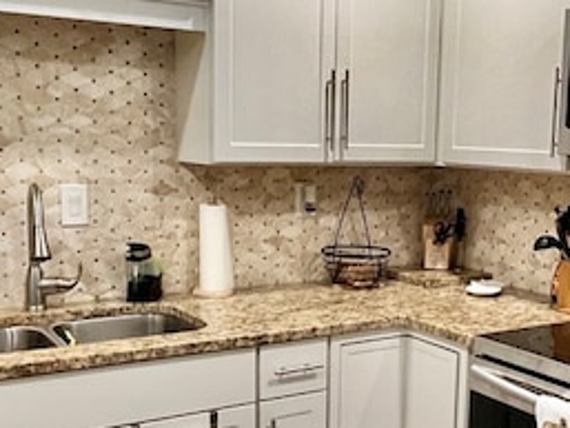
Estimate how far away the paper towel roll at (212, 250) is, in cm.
271.5
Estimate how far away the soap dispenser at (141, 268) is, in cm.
262.7
